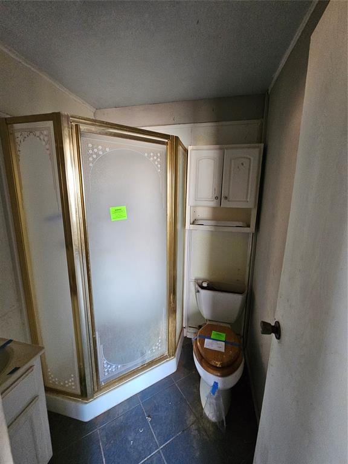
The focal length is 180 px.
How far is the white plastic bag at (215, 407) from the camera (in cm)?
126.4
